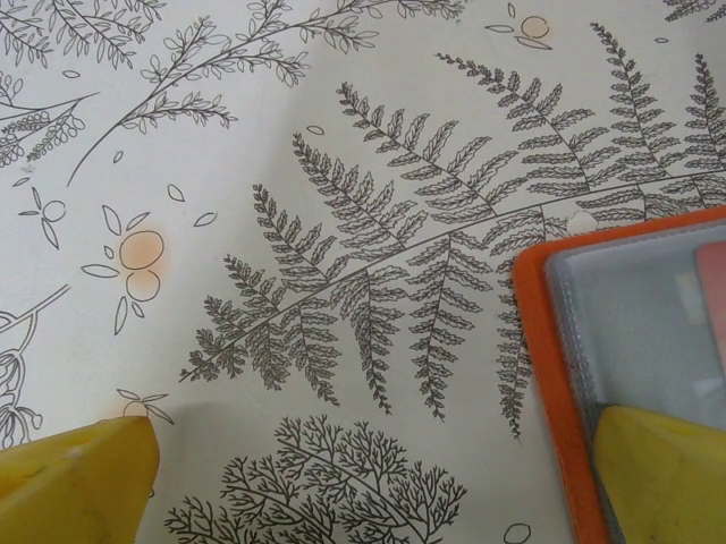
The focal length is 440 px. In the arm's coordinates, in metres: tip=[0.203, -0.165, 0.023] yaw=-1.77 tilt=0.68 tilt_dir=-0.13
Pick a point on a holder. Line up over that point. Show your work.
Holder: at (542, 340)
Spot straight below the gripper: (378, 427)
Offset right in the image ≈ 0.040 m
Offset up in the image ≈ 0.020 m
Image right, in the arm's axes = (cos(yaw), sin(yaw)) = (cos(-1.77), sin(-1.77)) = (-0.198, -0.980)
Image up, in the arm's axes = (-sin(yaw), cos(yaw)) = (0.980, -0.198)
Move = offset right · image right + offset up · image up = 0.040 · (-0.198, -0.980) + 0.020 · (0.980, -0.198) = (0.012, -0.043) m
Target = tip + move = (0.203, -0.165) + (0.012, -0.043) = (0.215, -0.208) m
Distance to move = √(0.012² + (-0.043)²) = 0.045 m
Lined up before moving (within 0.02 m)? 0.045 ≥ 0.02, so no
